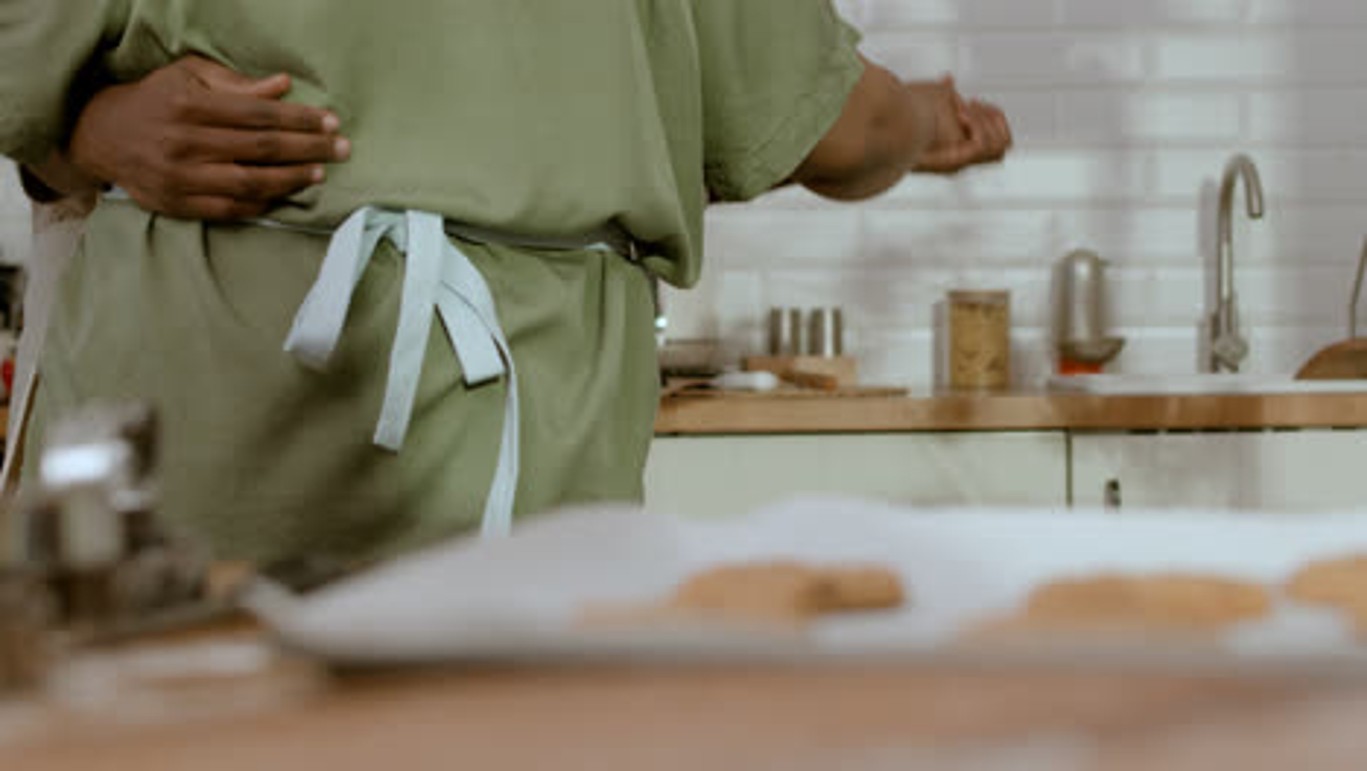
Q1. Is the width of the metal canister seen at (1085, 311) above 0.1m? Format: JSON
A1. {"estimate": false}

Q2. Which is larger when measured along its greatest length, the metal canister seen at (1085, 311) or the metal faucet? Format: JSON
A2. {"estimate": "metal faucet"}

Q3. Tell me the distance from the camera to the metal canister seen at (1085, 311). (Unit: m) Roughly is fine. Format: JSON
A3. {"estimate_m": 3.5}

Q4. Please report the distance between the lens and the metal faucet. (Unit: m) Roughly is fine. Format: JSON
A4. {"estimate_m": 3.5}

